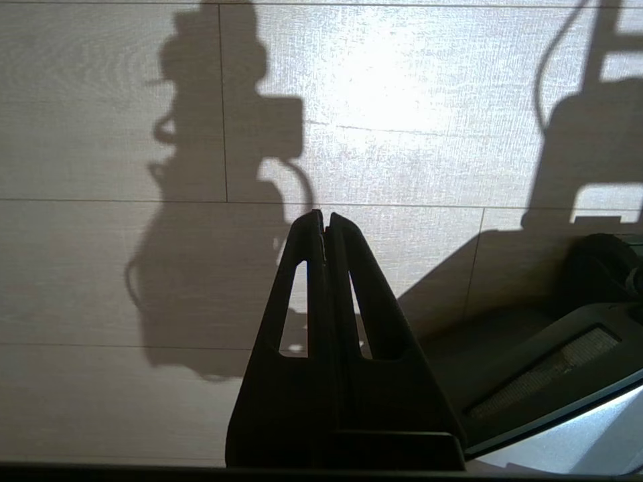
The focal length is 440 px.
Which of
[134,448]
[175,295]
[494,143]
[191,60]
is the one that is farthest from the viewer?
[134,448]

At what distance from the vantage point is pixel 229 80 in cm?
41.6

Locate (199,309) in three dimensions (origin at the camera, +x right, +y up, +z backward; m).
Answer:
(-0.145, -0.081, -0.505)

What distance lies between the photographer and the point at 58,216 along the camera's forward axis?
0.46 m

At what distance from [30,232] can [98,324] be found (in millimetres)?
132

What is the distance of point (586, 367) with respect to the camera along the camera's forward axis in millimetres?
301

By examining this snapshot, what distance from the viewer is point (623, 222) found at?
1.613ft

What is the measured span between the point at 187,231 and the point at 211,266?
0.156 ft

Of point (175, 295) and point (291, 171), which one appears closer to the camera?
point (291, 171)

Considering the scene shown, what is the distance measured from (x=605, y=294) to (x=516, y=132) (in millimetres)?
174

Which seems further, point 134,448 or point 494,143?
point 134,448

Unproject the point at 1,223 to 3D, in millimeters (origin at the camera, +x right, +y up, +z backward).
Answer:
(-357, 20, -455)

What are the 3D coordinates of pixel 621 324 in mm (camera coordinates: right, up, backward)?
(203, -57, -312)

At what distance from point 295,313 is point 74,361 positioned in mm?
291

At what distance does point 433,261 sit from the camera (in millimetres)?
498

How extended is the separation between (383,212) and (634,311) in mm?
230

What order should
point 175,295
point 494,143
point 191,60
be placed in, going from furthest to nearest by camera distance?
1. point 175,295
2. point 494,143
3. point 191,60

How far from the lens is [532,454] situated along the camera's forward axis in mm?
299

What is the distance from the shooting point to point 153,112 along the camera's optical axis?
1.385 feet

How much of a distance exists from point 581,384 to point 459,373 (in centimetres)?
12.4

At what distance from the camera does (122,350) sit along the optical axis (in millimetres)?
523

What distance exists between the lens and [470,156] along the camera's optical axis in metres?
0.46

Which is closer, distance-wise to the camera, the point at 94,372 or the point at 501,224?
the point at 501,224
